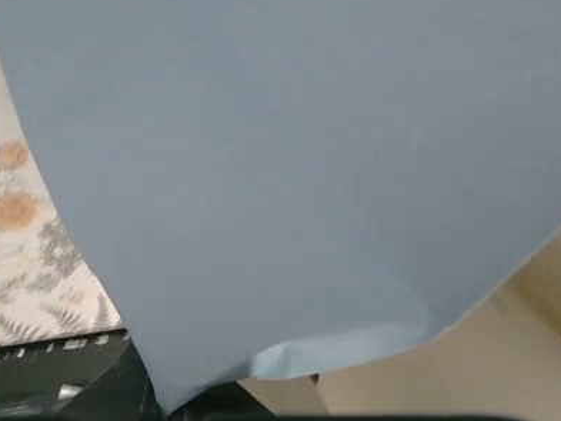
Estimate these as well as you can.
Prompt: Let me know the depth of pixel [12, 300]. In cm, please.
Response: 40.0 centimetres

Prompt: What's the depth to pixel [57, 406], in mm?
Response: 471 millimetres

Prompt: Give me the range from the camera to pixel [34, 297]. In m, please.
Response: 0.408 metres

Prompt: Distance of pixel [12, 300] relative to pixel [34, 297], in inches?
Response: 0.6 inches

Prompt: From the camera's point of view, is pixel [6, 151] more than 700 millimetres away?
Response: no

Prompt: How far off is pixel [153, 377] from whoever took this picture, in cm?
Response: 9.5 centimetres

